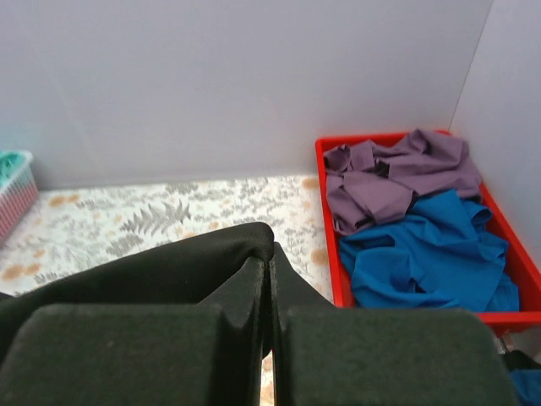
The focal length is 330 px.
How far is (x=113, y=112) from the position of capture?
70.5cm

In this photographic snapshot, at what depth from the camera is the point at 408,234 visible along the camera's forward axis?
53.6cm

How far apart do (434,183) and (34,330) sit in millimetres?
615

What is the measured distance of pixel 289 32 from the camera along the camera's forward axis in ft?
1.92

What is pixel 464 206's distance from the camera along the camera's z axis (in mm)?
518

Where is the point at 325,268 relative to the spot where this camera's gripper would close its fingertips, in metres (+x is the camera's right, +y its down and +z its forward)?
(0.100, 0.091, 0.445)

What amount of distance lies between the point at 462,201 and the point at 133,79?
0.65 m

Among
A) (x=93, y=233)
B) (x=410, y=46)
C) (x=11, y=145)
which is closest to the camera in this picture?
(x=410, y=46)

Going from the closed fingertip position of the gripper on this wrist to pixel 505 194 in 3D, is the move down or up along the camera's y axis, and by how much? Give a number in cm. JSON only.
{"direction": "up", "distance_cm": 4.0}

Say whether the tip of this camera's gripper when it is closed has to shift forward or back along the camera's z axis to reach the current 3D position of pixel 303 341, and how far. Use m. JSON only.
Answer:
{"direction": "back", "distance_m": 0.117}

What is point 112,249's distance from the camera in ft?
2.20

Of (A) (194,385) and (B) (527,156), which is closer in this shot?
(A) (194,385)

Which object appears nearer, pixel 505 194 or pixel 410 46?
pixel 505 194

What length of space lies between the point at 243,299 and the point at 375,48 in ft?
2.09

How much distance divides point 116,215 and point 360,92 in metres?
0.59

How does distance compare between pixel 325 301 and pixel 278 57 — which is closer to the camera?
pixel 325 301

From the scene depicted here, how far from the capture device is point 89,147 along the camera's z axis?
77.3 cm

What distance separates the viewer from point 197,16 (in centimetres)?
57.1

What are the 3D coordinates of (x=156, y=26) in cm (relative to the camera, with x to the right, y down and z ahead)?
(-20.3, -32.0, 58.5)

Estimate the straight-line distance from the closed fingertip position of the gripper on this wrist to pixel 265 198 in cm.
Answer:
58.7

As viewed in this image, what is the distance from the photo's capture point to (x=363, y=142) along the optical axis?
2.328ft

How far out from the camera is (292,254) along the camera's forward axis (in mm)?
623

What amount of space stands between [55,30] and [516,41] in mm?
770

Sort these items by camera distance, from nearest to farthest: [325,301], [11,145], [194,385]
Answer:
[194,385], [325,301], [11,145]

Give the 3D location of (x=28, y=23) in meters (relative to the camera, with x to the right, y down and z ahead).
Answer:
(-0.432, -0.327, 0.586)

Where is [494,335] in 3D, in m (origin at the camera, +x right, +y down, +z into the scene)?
(0.329, 0.189, 0.481)

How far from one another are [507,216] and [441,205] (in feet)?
0.39
